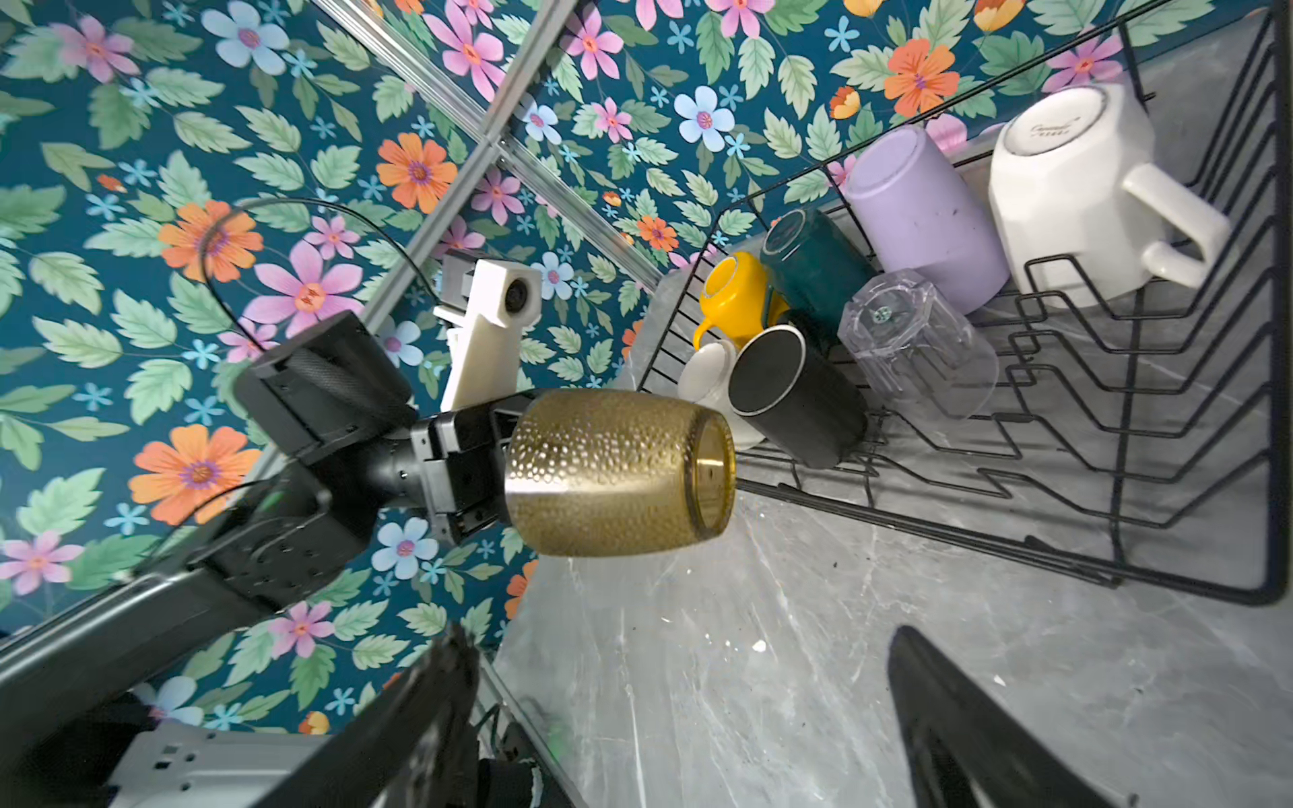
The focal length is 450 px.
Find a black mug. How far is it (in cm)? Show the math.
Pixel: (788, 391)
Opposite edges: (744, 348), (847, 452)
Apparent size = √((847 − 744)² + (452 − 348)²) = 146 px
Physical size ≈ 11.7 cm
Distance from the camera = focal length × physical size / apparent size = 450 × 11.7 / 146 = 36.1 cm
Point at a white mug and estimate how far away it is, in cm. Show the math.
Pixel: (1084, 197)
Opposite edges: (1087, 85), (1123, 293)
Apparent size = √((1123 − 1087)² + (293 − 85)²) = 211 px
Physical size ≈ 12.0 cm
Distance from the camera = focal length × physical size / apparent size = 450 × 12.0 / 211 = 25.6 cm
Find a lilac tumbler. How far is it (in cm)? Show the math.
Pixel: (926, 223)
Opposite edges: (865, 149), (985, 303)
Apparent size = √((985 − 865)² + (303 − 149)²) = 195 px
Physical size ≈ 14.5 cm
Distance from the camera = focal length × physical size / apparent size = 450 × 14.5 / 195 = 33.5 cm
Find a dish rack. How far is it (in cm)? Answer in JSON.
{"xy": [1111, 475], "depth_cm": 26.1}
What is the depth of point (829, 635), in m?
0.351
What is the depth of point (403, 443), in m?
0.281
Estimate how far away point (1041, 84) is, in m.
0.451
